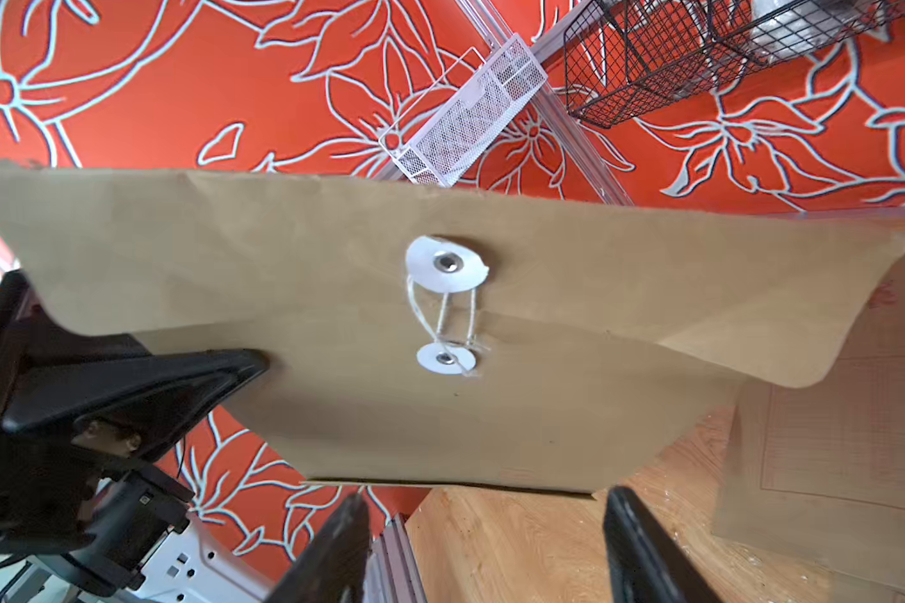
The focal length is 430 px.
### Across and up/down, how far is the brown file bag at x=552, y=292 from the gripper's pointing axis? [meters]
The gripper should go 0.018 meters to the right and 0.027 meters up.

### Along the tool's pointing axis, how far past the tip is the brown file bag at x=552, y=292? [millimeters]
The brown file bag at x=552, y=292: 45 millimeters.

